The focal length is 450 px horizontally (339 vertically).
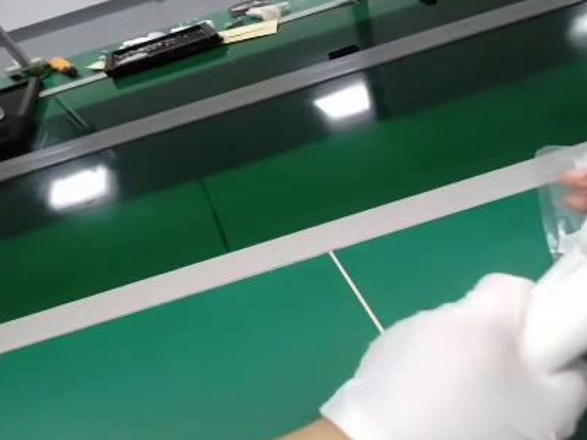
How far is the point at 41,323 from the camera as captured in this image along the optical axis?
385 millimetres

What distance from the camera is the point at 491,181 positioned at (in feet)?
1.429

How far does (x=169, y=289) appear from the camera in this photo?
0.391 m

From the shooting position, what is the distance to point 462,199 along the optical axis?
421mm

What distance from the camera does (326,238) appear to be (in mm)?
419

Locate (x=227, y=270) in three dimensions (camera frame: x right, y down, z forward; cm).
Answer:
(-5.9, 5.7, 40.2)

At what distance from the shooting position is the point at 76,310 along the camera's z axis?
1.277 ft

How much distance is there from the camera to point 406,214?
1.378 ft

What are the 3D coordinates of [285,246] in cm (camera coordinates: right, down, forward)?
(-0.9, 3.0, 41.9)

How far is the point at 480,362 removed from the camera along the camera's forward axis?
0.194 m

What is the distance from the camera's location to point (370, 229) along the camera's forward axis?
416 mm
